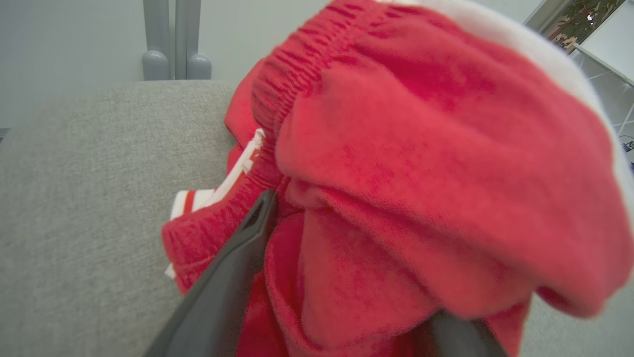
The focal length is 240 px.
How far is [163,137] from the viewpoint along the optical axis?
16.1 centimetres

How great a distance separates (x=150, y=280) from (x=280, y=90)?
10.3 cm

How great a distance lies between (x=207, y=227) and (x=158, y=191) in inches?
2.35

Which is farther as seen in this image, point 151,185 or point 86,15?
point 86,15

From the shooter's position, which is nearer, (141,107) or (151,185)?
(151,185)

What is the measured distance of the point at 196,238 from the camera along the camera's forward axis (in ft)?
0.317

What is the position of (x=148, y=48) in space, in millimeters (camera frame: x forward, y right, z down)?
(397, -282, -216)

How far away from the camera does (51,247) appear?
110mm

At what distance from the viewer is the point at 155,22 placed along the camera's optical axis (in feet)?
1.223

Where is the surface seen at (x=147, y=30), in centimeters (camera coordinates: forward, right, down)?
(37.6, -27.0, -23.5)

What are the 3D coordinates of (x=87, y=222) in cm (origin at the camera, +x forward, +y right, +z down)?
(11.9, -11.6, 2.3)

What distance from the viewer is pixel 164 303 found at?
10.4cm

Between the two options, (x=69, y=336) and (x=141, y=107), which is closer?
(x=69, y=336)

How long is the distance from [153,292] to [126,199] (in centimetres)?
5.5

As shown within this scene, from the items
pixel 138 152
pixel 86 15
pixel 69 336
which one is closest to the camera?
pixel 69 336

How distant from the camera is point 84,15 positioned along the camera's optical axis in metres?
0.324

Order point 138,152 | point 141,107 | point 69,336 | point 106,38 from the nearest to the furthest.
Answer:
1. point 69,336
2. point 138,152
3. point 141,107
4. point 106,38

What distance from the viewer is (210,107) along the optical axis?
0.192m

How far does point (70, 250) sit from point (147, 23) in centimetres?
40.8

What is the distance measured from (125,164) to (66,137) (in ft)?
0.168

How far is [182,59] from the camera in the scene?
1.417 feet

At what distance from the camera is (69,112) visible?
0.164m
